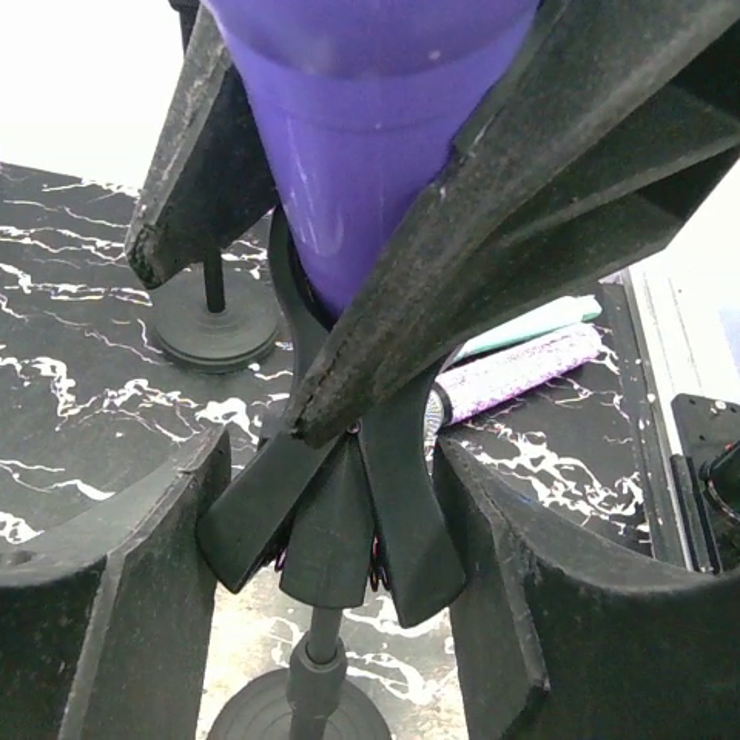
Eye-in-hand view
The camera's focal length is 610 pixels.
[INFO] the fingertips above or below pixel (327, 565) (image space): above
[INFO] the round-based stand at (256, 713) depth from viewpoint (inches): 14.2
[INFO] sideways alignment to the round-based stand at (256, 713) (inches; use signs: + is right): -1.9
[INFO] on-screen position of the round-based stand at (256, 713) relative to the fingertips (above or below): below
